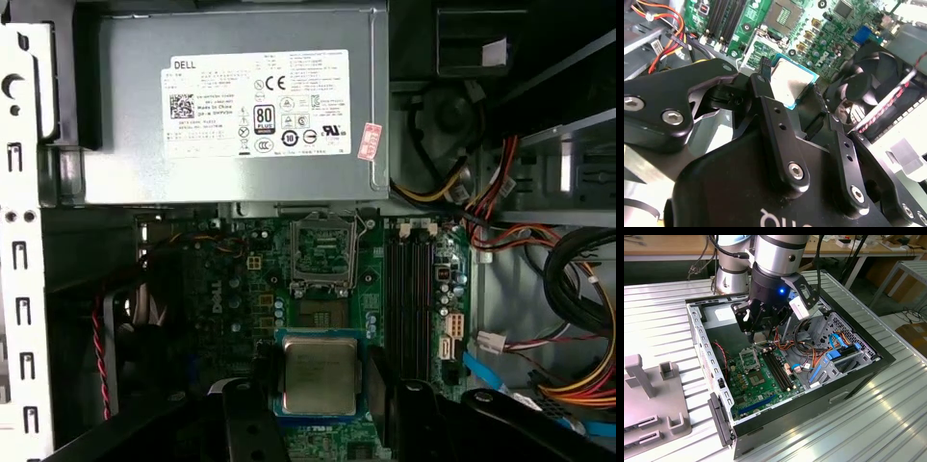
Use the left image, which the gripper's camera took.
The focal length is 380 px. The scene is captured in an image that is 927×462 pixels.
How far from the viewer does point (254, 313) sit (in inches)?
12.05

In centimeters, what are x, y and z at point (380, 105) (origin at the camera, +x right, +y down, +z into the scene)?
(3.1, -5.5, 15.7)

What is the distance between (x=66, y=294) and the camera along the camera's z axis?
161mm

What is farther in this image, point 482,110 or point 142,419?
point 482,110

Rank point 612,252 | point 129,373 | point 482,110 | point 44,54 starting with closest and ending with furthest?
point 44,54
point 129,373
point 482,110
point 612,252

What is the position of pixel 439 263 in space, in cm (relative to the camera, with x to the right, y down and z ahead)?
(10.5, 2.0, 30.1)

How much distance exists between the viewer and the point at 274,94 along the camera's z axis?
157mm

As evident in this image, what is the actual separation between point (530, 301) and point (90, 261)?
0.328 meters

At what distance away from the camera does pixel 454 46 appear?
15.8 centimetres

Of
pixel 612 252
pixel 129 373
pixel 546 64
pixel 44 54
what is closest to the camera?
pixel 44 54

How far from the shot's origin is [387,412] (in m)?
0.116

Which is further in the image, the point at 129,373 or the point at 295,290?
the point at 295,290

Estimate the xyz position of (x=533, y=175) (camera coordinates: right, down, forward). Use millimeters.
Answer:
(183, -50, 303)

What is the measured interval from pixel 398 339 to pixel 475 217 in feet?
0.371

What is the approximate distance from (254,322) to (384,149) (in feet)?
0.644

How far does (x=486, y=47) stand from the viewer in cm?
16.0

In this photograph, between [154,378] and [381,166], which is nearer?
[381,166]

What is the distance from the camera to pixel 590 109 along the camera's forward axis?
0.194 m

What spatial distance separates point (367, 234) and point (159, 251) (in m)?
0.157

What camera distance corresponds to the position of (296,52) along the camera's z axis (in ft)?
0.510

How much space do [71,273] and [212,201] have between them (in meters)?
0.071

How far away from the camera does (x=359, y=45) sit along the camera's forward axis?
0.509 feet

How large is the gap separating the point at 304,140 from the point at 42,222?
0.108 metres
